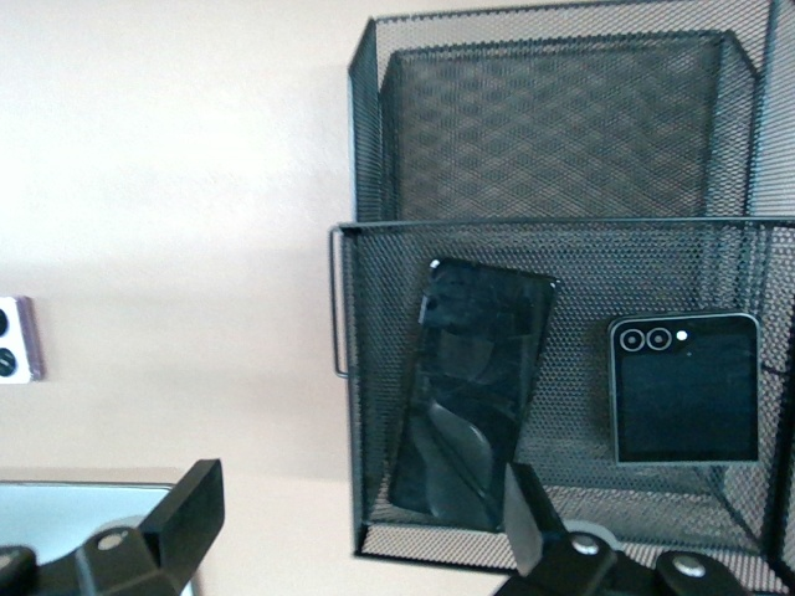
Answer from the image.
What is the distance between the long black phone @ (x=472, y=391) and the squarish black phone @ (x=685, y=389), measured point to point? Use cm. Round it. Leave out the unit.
11

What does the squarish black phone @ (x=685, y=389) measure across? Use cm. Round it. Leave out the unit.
7

